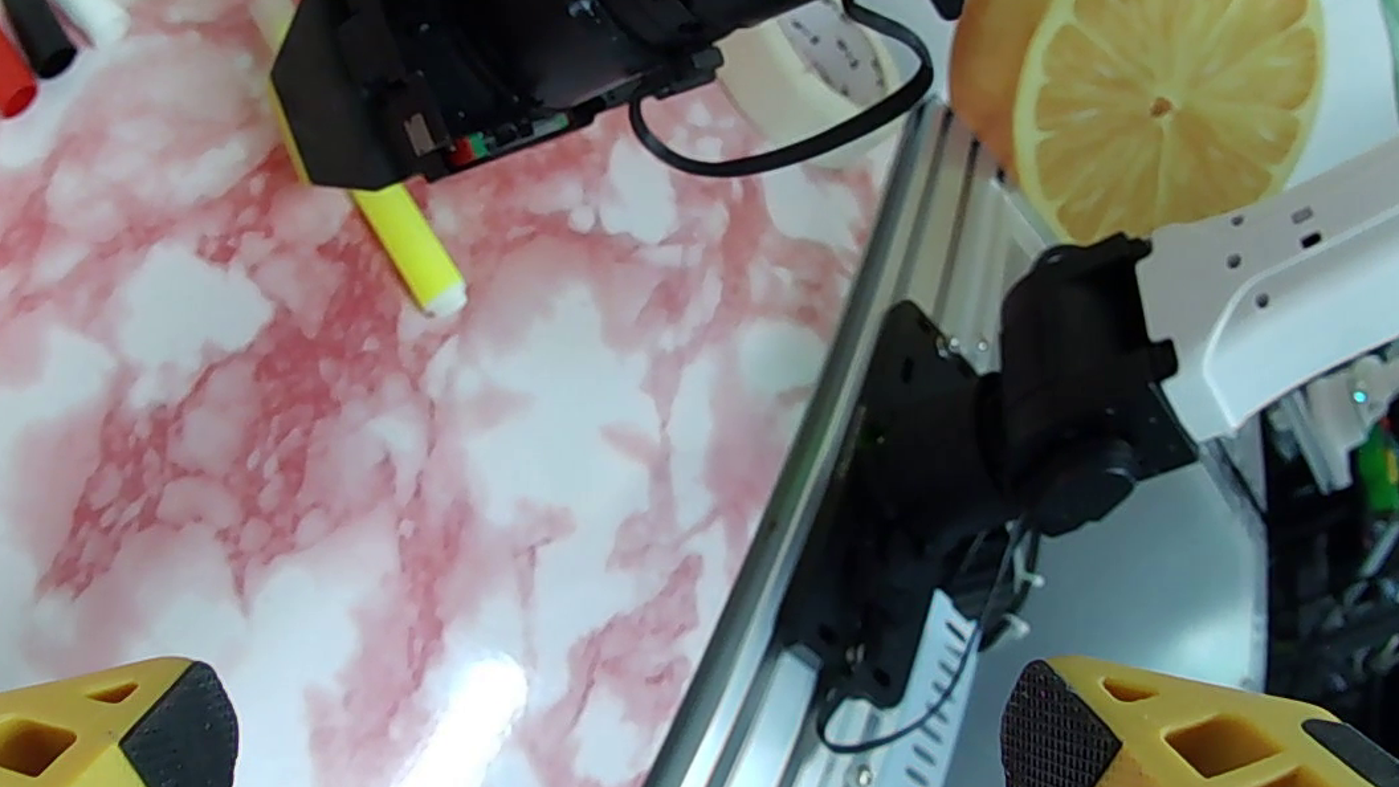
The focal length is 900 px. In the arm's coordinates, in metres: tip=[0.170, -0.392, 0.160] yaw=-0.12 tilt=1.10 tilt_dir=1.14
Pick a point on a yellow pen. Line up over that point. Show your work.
Yellow pen: at (394, 216)
Spot straight below the gripper: (269, 719)
Gap right in the image ≈ 0.018 m
Gap up in the image ≈ 0.155 m
Image right, in the arm's axes = (cos(yaw), sin(yaw)) = (cos(-0.12), sin(-0.12)) = (0.993, -0.120)
Image up, in the arm's axes = (-sin(yaw), cos(yaw)) = (0.120, 0.993)
Move = gap right × image right + gap up × image up = 0.018 × (0.993, -0.120) + 0.155 × (0.120, 0.993) = (0.036, 0.152) m
Goal = tip + move = (0.170, -0.392) + (0.036, 0.152) = (0.206, -0.240) m
Length of the move = √(0.036² + 0.152²) = 0.156 m
Lined up already (within 0.02 m)? 0.156 ≥ 0.02, so no
